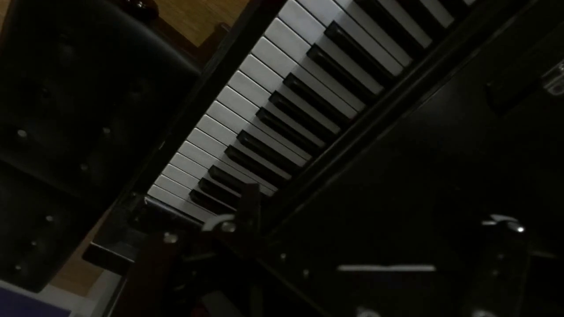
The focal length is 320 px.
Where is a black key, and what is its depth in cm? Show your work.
Location: (335, 33)
Endpoints: (328, 27), (392, 84)
Apparent size = √((392 - 328)² + (84 - 27)²) = 86 px
Actual size ≈ 9.7 cm
Depth = focal length × actual size / apparent size = 320 × 9.7 / 86 = 36.1 cm
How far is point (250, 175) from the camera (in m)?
0.447
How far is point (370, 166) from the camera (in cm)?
35.5
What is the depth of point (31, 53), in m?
0.628
